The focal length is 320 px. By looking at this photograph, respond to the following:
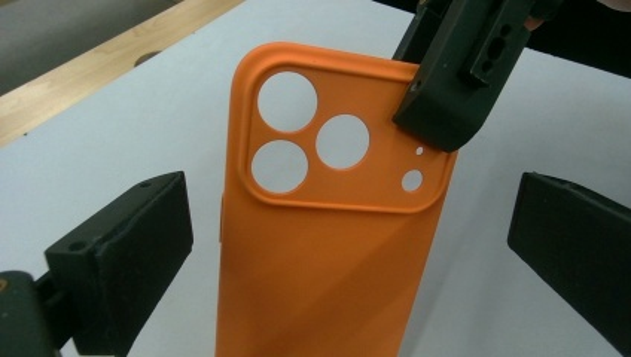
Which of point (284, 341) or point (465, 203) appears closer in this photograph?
point (284, 341)

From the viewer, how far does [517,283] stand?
214mm

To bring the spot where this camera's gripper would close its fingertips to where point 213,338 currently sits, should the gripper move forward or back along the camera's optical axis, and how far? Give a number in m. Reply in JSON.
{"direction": "forward", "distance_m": 0.079}

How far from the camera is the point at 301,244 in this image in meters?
0.102

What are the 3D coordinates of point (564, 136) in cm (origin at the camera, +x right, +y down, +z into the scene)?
(23.0, -3.9, 29.6)

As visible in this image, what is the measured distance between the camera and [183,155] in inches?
10.73

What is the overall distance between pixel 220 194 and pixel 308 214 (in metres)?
0.168

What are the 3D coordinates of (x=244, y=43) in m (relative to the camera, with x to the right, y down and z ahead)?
(-0.082, -0.157, 0.374)

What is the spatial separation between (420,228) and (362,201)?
24 mm

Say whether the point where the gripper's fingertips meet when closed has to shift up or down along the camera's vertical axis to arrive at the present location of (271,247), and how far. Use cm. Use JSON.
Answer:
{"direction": "down", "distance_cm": 2.0}

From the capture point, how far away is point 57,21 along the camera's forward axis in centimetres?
163.4

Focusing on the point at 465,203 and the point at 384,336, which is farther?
the point at 465,203

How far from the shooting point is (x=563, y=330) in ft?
0.649

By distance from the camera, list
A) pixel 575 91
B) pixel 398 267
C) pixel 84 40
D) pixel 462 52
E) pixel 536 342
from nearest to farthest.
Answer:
pixel 462 52 < pixel 398 267 < pixel 536 342 < pixel 575 91 < pixel 84 40

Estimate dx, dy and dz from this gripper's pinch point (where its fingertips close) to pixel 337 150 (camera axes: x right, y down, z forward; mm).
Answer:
(9, -26, 170)

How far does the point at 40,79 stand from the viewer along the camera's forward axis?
14.09 inches

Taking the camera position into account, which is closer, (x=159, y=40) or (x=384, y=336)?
(x=384, y=336)

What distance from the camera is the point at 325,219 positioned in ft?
0.330

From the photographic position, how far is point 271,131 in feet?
0.300

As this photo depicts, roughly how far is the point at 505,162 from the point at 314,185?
243 mm

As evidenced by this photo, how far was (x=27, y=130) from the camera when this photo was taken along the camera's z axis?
314mm

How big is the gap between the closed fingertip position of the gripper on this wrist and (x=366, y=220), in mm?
16

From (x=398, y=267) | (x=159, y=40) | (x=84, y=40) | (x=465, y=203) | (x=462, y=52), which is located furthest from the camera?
(x=84, y=40)

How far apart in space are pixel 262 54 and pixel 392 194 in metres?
0.056

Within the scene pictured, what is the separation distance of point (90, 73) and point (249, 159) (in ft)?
1.252

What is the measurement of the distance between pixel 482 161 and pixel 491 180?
0.020 meters

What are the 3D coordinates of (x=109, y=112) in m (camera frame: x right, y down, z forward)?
(-0.194, -0.062, 0.301)
